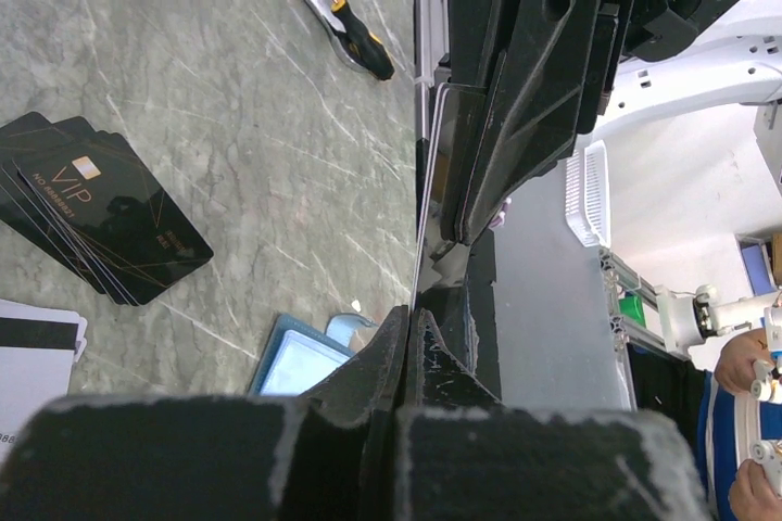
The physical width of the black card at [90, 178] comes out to 5.1cm.
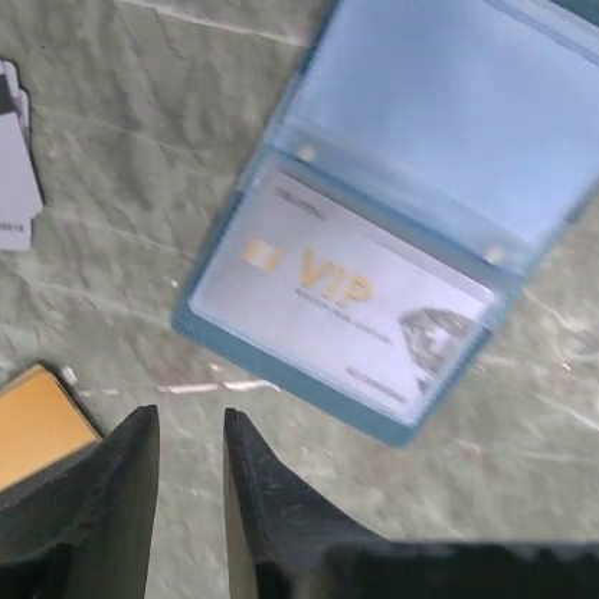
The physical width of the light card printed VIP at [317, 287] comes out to 5.8cm.
